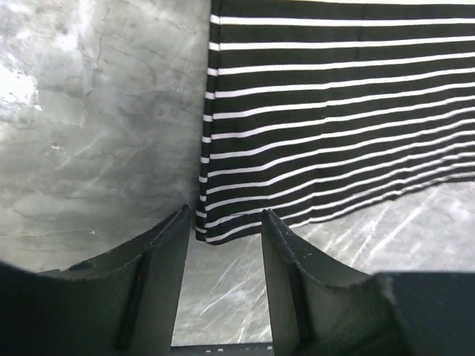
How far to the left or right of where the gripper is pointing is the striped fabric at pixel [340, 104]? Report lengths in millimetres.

64 millimetres to the right.

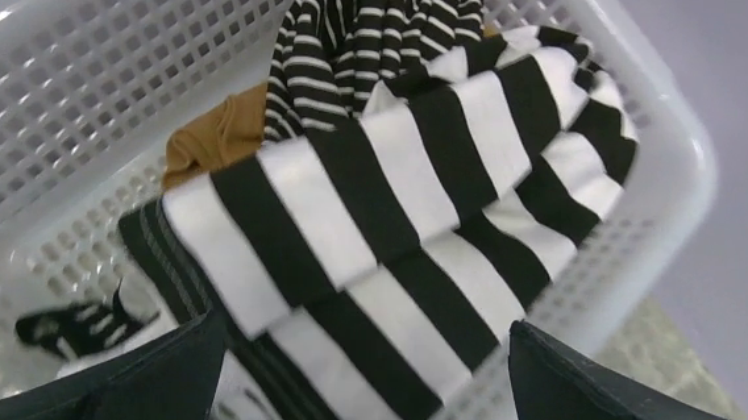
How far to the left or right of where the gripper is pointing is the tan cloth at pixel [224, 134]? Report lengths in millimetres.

81 millimetres to the left.

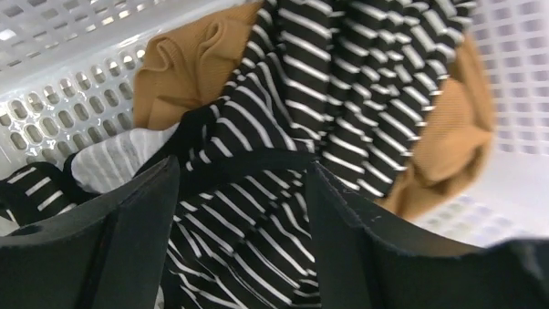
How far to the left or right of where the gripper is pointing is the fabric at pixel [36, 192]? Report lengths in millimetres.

104 millimetres to the left.

